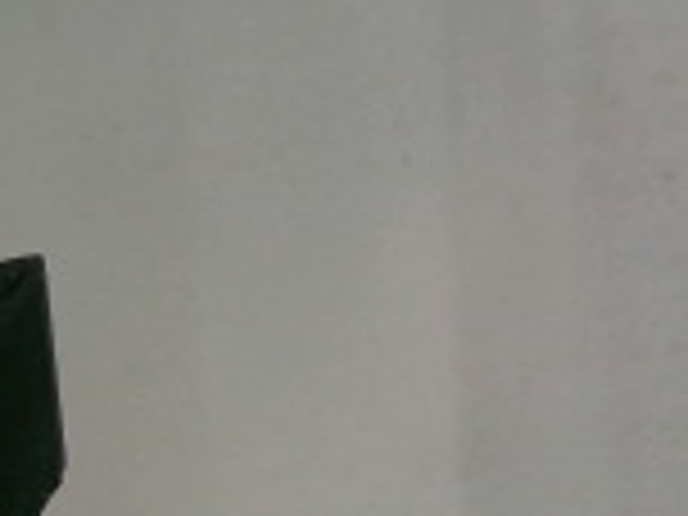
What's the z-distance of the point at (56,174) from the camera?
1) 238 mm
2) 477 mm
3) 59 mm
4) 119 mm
1
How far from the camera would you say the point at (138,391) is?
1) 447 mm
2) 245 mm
2
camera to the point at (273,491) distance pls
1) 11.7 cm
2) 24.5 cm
2
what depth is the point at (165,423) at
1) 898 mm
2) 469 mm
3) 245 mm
3
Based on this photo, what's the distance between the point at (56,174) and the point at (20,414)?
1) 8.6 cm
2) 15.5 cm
2
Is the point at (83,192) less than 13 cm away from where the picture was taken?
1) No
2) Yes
1
